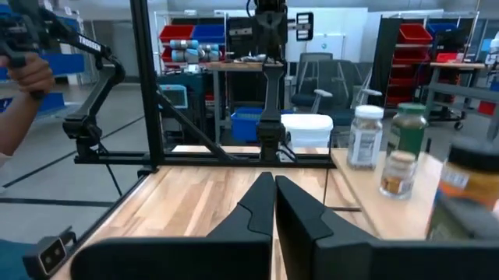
> Must the jaws be moved left so they line up with the orange jar @ (470, 170)?
no
> Please say distance from gripper finger tip until the green-lidded spice jar @ (409, 124). Answer in cm. Leave out the unit.
43.4
> How far forward must the end effector still travel before its fingertips draw level with the orange jar @ (470, 170) (cm)? Leave out the unit.
11.4
